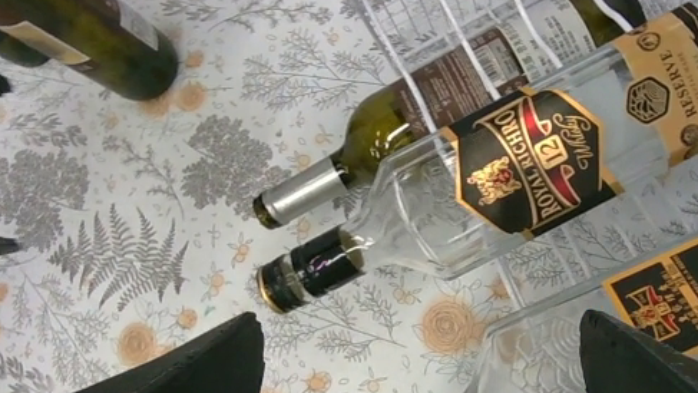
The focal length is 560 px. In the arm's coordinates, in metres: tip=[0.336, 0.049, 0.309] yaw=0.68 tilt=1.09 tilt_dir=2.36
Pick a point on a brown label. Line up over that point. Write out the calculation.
Brown label: at (682, 93)
Where the gripper would land: (476, 346)
Offset right in the picture: about 0.096 m
Offset up in the picture: about 0.104 m
Picture right, in the arm's axes = (cos(yaw), sin(yaw)) = (cos(0.68), sin(0.68)) = (0.778, 0.629)
Picture up, in the arm's axes = (-sin(yaw), cos(yaw)) = (-0.629, 0.778)
Move = offset right * picture right + offset up * picture up = 0.096 * (0.778, 0.629) + 0.104 * (-0.629, 0.778) = (0.009, 0.141) m
Goal = tip + move = (0.336, 0.049) + (0.009, 0.141) = (0.345, 0.190) m
Distance to move = sqrt(0.009^2 + 0.141^2) = 0.141 m
Already lined up (within 0.02 m)? 0.141 >= 0.02, so no
